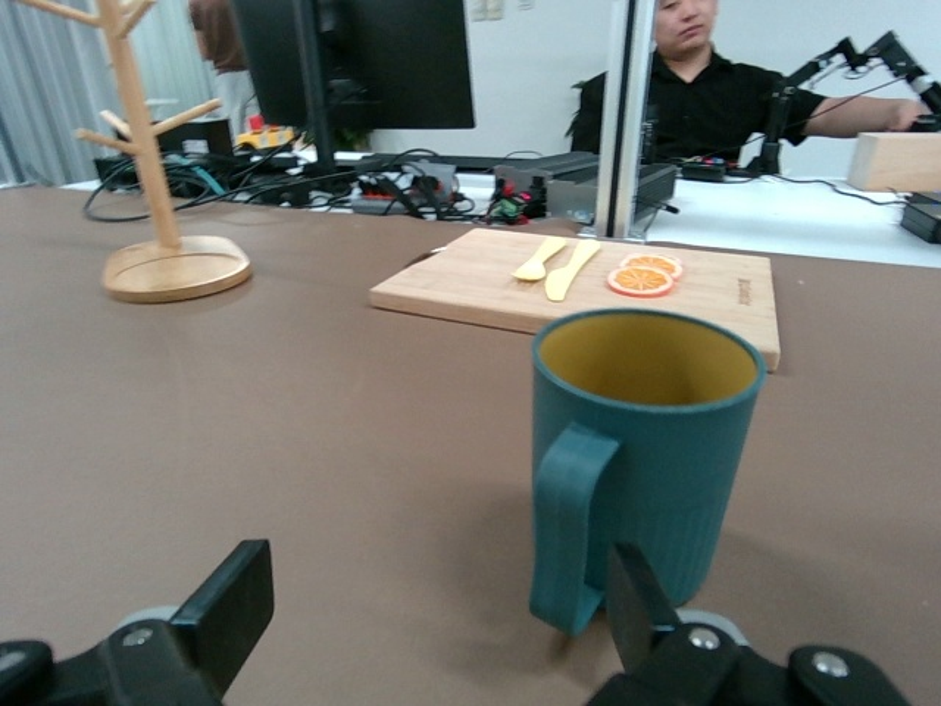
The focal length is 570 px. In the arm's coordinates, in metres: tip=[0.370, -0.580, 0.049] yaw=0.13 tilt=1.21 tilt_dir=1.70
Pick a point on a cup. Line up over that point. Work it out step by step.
Cup: at (643, 462)
Spot straight below the gripper: (446, 699)
Gap right in the image ≈ 0.064 m
Gap up in the image ≈ 0.028 m
Image right, in the arm's axes = (cos(yaw), sin(yaw)) = (cos(0.13), sin(0.13)) = (0.992, 0.130)
Image up, in the arm's axes = (-sin(yaw), cos(yaw)) = (-0.130, 0.992)
Move = gap right × image right + gap up × image up = 0.064 × (0.992, 0.130) + 0.028 × (-0.130, 0.992) = (0.060, 0.036) m
New position = tip + move = (0.370, -0.580) + (0.060, 0.036) = (0.430, -0.544) m
Distance to move = √(0.060² + 0.036²) = 0.070 m
Already lined up (within 0.02 m)? 0.070 ≥ 0.02, so no
